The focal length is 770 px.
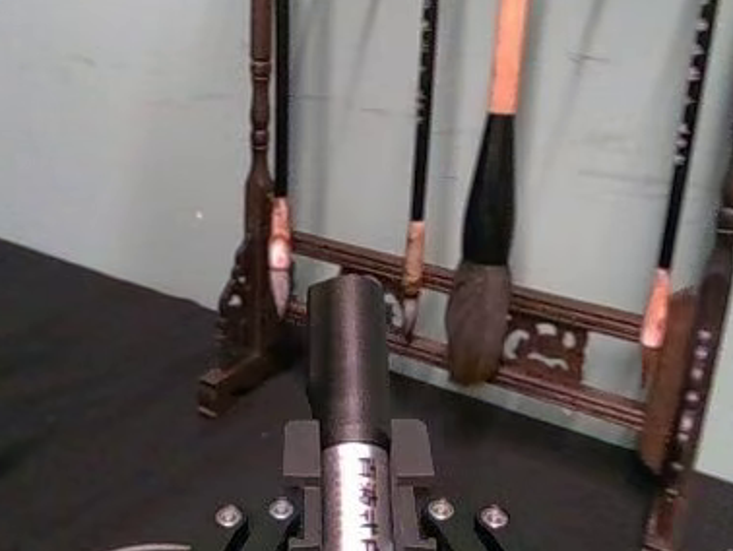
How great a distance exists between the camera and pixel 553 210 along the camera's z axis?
0.43 m

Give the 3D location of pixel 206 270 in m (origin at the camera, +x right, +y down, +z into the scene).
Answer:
(-0.124, -0.004, 0.585)

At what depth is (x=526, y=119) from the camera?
419 mm

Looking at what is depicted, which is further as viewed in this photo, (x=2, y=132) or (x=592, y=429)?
(x=2, y=132)

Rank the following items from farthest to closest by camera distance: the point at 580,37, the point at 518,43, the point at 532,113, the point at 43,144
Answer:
the point at 43,144 > the point at 532,113 > the point at 580,37 > the point at 518,43

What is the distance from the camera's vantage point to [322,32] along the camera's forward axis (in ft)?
1.52

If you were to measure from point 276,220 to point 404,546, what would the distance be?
0.31 metres

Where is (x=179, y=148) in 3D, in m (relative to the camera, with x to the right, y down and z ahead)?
(-0.141, -0.096, 0.563)

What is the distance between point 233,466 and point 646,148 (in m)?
0.28

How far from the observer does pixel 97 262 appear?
65.0 centimetres

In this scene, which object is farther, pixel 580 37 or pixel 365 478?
pixel 580 37

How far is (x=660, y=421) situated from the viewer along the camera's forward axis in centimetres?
37.2

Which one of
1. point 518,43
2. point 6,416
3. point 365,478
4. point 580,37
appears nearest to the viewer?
point 365,478

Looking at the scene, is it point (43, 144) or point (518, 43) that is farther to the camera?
point (43, 144)

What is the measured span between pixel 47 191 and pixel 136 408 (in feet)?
0.94

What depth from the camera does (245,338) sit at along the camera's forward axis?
479 mm

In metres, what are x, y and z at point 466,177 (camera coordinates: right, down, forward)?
(0.058, -0.058, 0.448)

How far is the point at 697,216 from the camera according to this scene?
39.3 centimetres

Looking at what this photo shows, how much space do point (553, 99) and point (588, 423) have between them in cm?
18.9

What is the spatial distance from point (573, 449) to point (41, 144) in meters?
0.49

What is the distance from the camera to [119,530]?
373 millimetres

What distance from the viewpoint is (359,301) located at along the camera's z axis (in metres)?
0.17

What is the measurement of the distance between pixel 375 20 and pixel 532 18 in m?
0.10
